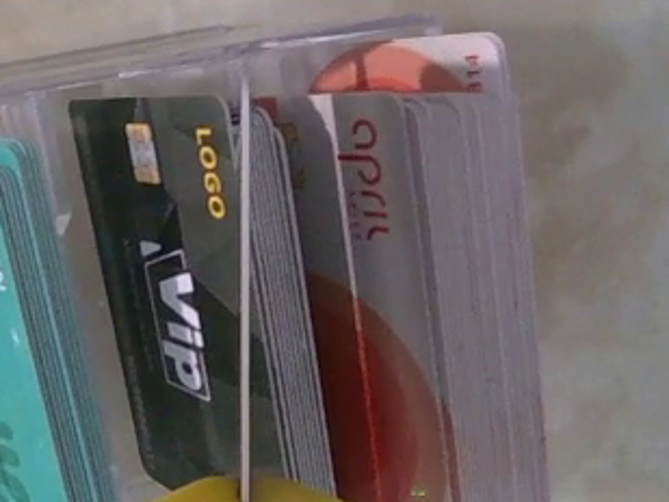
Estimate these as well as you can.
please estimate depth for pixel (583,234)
Approximately 23.7cm.
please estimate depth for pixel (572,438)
Approximately 25.2cm.
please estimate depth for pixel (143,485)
Approximately 16.2cm.
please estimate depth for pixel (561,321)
Approximately 24.2cm.
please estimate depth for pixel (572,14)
Approximately 22.1cm.
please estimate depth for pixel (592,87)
Approximately 22.8cm.
